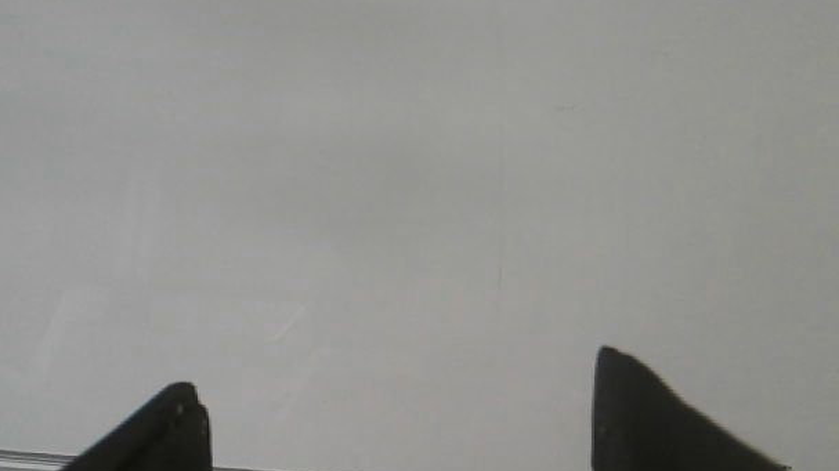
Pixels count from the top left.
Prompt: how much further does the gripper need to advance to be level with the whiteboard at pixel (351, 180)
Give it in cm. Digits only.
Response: 25.1

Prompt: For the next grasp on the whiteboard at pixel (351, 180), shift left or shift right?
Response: left

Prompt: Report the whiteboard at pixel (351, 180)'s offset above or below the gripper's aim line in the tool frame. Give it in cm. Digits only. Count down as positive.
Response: 2.5

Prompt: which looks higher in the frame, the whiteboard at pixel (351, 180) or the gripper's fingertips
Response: the whiteboard at pixel (351, 180)

